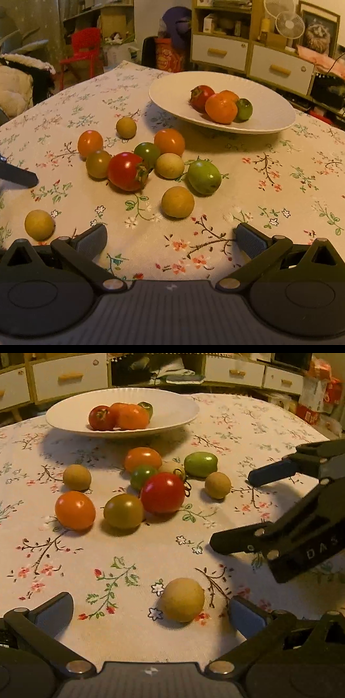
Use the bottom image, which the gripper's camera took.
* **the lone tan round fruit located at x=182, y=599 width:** 1.0 inches
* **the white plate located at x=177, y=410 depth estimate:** 12.5 inches
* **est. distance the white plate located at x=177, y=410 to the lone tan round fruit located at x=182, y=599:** 11.4 inches
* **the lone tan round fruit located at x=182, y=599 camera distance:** 5.2 inches
